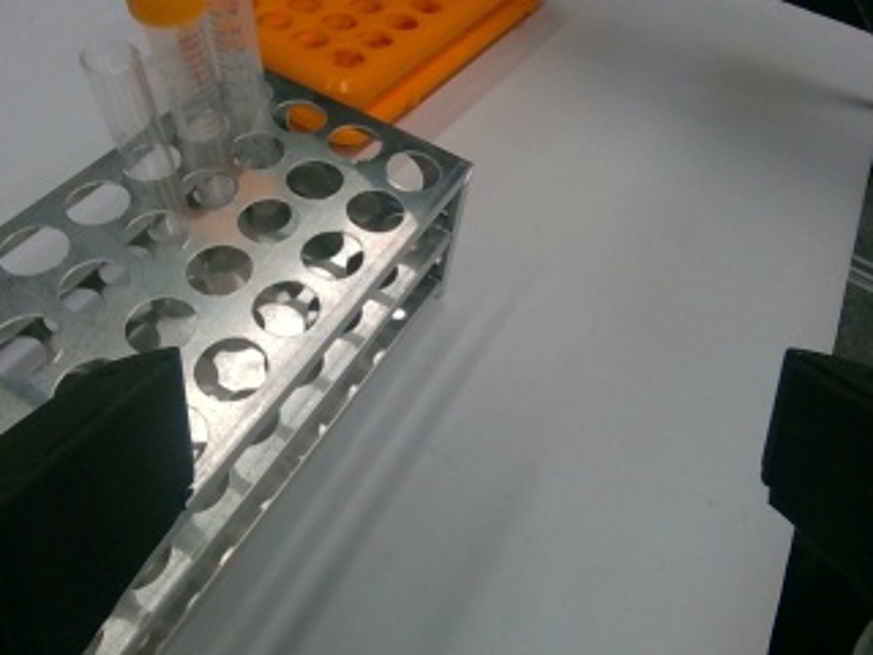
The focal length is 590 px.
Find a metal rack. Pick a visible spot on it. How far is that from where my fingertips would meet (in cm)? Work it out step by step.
Where the fingertips would meet: pixel (473, 367), depth ≈ 11.4 cm
Metal rack: pixel (279, 279), depth ≈ 17.1 cm
Forward = object depth - fingertip depth = 17.1 - 11.4 = 5.7 cm
Right of the fingertips ≈ -5.1 cm
Down from the fingertips ≈ -2.1 cm
Straight-line distance = sqrt(forward^2 + right^2 + down^2) = sqrt(5.7^2 + (-5.1)^2 + (-2.1)^2) = 7.9 cm
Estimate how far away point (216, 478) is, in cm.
14.3
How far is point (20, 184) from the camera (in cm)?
27.7
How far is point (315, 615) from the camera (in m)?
0.191
